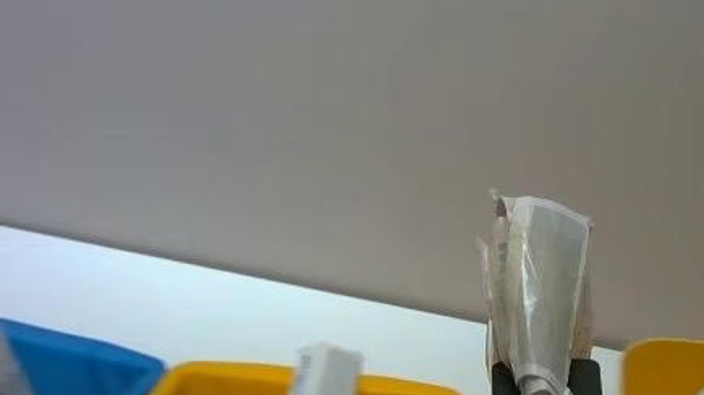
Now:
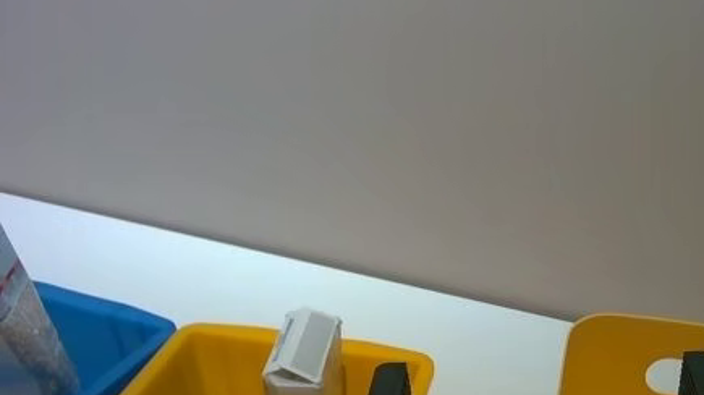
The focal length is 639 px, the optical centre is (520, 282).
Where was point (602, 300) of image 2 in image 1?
[623, 321]
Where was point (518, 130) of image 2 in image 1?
[537, 141]
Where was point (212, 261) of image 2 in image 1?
[195, 289]
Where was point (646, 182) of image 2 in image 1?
[674, 195]
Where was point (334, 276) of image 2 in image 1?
[331, 302]
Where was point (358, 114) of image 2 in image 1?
[360, 126]
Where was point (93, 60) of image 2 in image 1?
[58, 69]
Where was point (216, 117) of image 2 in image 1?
[199, 131]
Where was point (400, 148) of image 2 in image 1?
[406, 162]
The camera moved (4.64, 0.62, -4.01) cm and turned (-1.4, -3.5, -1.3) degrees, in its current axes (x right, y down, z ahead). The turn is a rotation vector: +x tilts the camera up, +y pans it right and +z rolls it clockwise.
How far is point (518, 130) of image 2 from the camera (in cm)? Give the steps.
In image 1: (537, 141)
Lens distortion: small
Corrected for the turn = (537, 141) rotated by (1.4, 3.5, 1.3) degrees = (580, 125)
Disparity in x = 580 - 518 = 62 px
Pixels from centre = 580 - 520 = 60 px
Depth = (focal length * move right - pixels from centre * move ahead) / disparity = (639 * 4.64 - 60 * (-4.01)) / 62 = (2964.96 - (-240.6)) / 62 = 3205.56 / 62 = 51.7 cm
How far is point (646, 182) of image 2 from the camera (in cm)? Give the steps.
In image 1: (674, 195)
Lens distortion: small
Corrected for the turn = (674, 195) rotated by (1.4, 3.5, 1.3) degrees = (719, 181)
Disparity in x = 719 - 646 = 73 px
Pixels from centre = 719 - 520 = 199 px
Depth = (focal length * move right - pixels from centre * move ahead) / disparity = (639 * 4.64 - 199 * (-4.01)) / 73 = (2964.96 - (-797.99)) / 73 = 3762.95 / 73 = 51.5 cm
